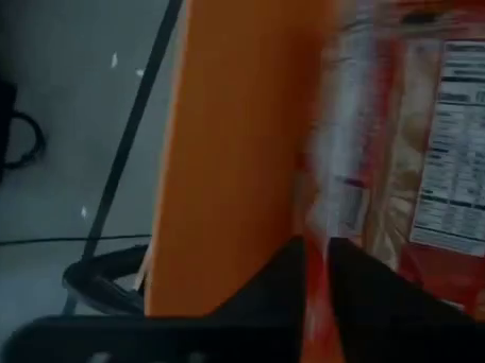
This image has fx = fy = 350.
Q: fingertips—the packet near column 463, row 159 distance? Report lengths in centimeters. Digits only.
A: 11.1
